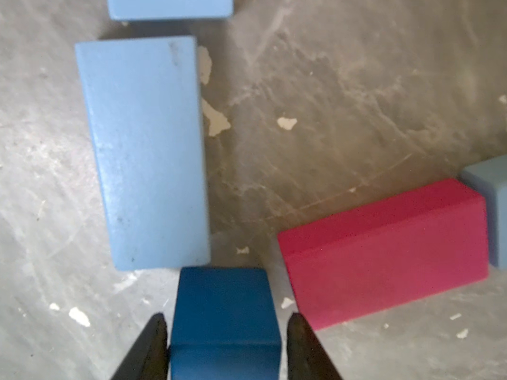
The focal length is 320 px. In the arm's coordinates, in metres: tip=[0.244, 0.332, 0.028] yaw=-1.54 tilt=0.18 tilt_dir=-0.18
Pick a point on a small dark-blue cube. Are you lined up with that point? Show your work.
Small dark-blue cube: pixel (226, 336)
Spot straight below the gripper: (216, 330)
Error right in the image ≈ 0.002 m
Error up in the image ≈ 0.008 m
Image right, in the arm's axes = (cos(yaw), sin(yaw)) = (cos(-1.54), sin(-1.54)) = (0.031, -1.000)
Image up, in the arm's axes = (-sin(yaw), cos(yaw)) = (1.000, 0.031)
Move = error right · image right + error up · image up = 0.002 · (0.031, -1.000) + 0.008 · (1.000, 0.031) = (0.008, -0.002) m
Goal = tip + move = (0.244, 0.332) + (0.008, -0.002) = (0.252, 0.330) m
Distance to move = √(0.008² + (-0.002)²) = 0.008 m
Lined up (within 0.02 m)? 0.008 < 0.02, so yes
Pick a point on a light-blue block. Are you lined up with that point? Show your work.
Light-blue block: pixel (140, 81)
Spot straight below the gripper: (216, 330)
Error right in the image ≈ -0.018 m
Error up in the image ≈ 0.069 m
Image right, in the arm's axes = (cos(yaw), sin(yaw)) = (cos(-1.54), sin(-1.54)) = (0.031, -1.000)
Image up, in the arm's axes = (-sin(yaw), cos(yaw)) = (1.000, 0.031)
Move = error right · image right + error up · image up = -0.018 · (0.031, -1.000) + 0.069 · (1.000, 0.031) = (0.068, 0.020) m
Goal = tip + move = (0.244, 0.332) + (0.068, 0.020) = (0.312, 0.352) m
Distance to move = √(0.068² + 0.020²) = 0.071 m
Lined up (within 0.02 m)? 0.071 ≥ 0.02, so no
